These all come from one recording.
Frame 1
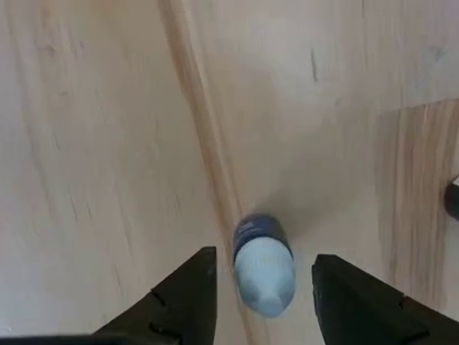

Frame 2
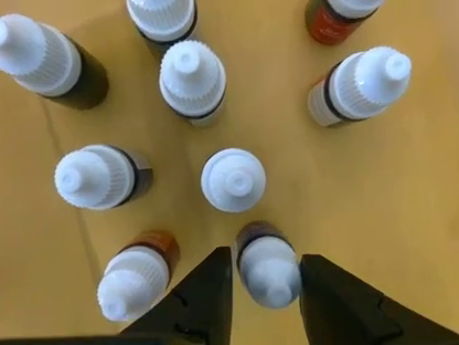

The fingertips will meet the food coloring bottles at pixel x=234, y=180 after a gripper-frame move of one centimetre left, three centimetres up and one centimetre back.
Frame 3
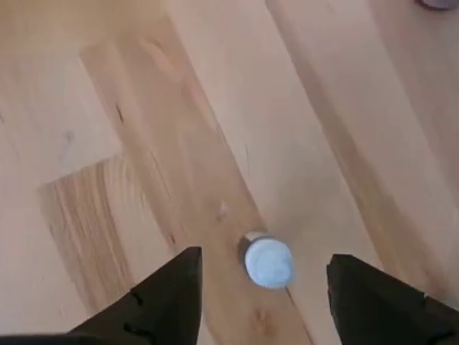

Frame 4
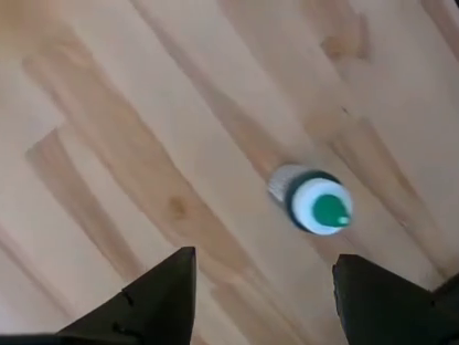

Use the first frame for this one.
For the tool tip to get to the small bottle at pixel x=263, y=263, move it zero centimetres left, one centimetre up and one centimetre back.
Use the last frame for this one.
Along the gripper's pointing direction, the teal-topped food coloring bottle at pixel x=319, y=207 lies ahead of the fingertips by seven centimetres.
